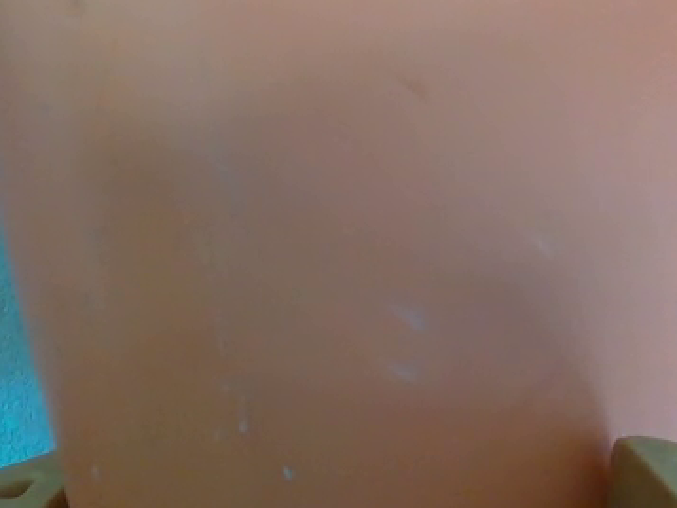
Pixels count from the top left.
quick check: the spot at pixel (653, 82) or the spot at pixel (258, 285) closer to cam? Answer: The spot at pixel (258, 285)
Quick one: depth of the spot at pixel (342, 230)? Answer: About 78 millimetres
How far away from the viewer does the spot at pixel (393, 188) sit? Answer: About 80 millimetres
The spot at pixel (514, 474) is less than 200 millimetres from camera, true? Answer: Yes
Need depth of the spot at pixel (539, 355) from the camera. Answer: About 88 millimetres
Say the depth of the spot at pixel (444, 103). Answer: About 83 millimetres
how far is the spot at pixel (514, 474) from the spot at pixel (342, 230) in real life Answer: About 36 millimetres
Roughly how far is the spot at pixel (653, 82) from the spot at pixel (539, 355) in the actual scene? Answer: About 40 millimetres
